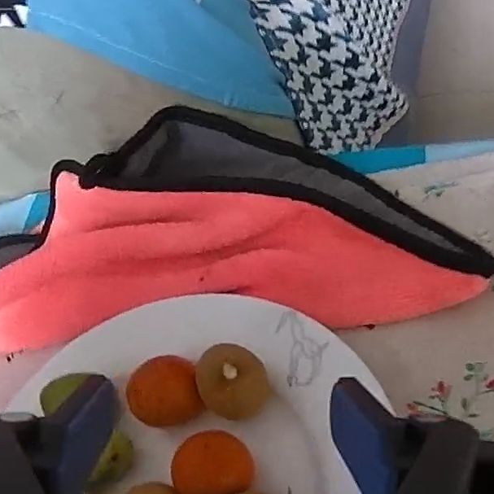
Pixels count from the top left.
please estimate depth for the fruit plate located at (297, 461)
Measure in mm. 212 mm
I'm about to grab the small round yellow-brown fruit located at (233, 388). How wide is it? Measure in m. 0.026 m
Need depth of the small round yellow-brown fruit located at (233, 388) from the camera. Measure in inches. 8.7 in
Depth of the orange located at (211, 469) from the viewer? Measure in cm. 20.3 cm
